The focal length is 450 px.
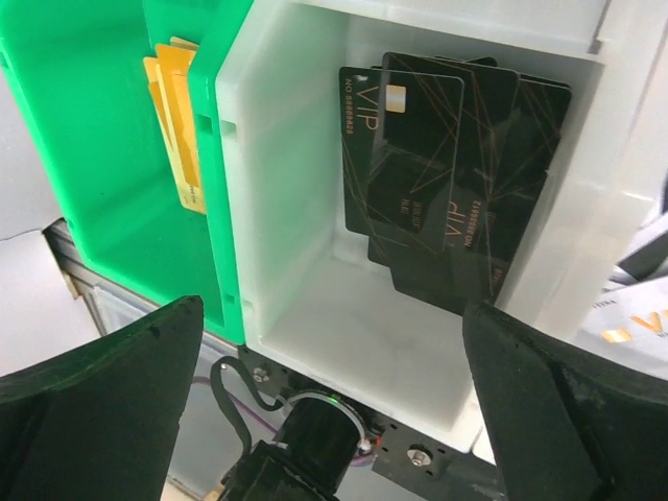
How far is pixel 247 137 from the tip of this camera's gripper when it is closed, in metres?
0.065

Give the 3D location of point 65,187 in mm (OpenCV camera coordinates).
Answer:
(-140, -33, 234)

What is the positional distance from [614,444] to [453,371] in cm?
15.4

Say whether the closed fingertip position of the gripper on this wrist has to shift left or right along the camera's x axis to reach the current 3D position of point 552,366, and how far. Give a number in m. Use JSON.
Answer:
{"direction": "right", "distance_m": 0.045}

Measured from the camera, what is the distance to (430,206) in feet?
0.694

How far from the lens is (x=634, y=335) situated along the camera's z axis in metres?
0.206

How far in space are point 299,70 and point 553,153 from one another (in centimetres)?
10.1

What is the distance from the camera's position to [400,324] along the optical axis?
0.789ft

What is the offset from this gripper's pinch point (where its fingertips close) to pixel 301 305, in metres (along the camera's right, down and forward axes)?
(-0.016, 0.010, 0.094)

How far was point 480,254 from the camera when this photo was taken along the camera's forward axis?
0.697 feet

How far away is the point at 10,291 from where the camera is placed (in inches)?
16.94

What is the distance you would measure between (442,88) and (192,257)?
17.0 centimetres

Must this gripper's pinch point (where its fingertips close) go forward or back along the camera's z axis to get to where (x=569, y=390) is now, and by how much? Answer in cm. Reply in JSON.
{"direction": "back", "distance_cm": 6.6}

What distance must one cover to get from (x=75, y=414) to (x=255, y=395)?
352 mm

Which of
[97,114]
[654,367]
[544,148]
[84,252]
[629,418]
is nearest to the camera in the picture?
[629,418]

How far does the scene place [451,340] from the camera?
23.4 cm

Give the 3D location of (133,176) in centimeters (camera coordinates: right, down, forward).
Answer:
(-12.0, -4.4, 27.1)

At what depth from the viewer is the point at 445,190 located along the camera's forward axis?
20.3 cm

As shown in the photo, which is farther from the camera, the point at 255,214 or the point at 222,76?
the point at 255,214

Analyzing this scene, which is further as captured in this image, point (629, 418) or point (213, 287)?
point (213, 287)

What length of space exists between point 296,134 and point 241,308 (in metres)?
0.087

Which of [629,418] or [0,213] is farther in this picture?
[0,213]

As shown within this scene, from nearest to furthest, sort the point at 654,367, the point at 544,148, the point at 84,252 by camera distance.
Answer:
1. the point at 544,148
2. the point at 654,367
3. the point at 84,252

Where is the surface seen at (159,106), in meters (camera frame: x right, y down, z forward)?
(-0.100, -0.083, 0.260)

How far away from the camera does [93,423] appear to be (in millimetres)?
85

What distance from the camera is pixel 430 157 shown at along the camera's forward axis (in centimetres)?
19.6

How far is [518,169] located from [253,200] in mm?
106
